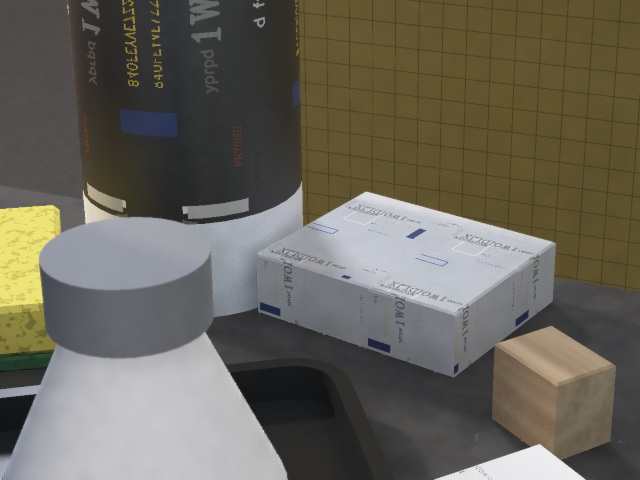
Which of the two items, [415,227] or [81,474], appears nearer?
[81,474]

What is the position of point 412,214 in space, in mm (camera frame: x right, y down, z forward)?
(37, -10, 617)

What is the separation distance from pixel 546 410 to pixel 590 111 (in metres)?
0.491

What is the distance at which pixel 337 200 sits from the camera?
105.5 cm

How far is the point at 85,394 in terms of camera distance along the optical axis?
26.5cm

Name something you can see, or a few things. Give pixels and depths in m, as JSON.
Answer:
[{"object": "block", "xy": [553, 392], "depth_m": 0.488}]

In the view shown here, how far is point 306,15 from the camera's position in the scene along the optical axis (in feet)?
3.309

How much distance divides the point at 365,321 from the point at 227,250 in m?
0.062

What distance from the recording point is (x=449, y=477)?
0.442 metres

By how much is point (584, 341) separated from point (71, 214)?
0.802 ft

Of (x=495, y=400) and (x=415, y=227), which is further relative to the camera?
(x=415, y=227)

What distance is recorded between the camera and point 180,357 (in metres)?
0.267

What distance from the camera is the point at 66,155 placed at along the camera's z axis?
9.456 feet

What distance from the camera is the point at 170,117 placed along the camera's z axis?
560mm

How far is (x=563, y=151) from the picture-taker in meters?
0.974

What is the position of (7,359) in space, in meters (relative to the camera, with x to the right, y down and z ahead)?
(-0.113, 0.043, 0.556)

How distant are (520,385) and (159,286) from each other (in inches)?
10.50

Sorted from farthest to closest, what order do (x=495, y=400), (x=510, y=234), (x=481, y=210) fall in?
(x=481, y=210)
(x=510, y=234)
(x=495, y=400)
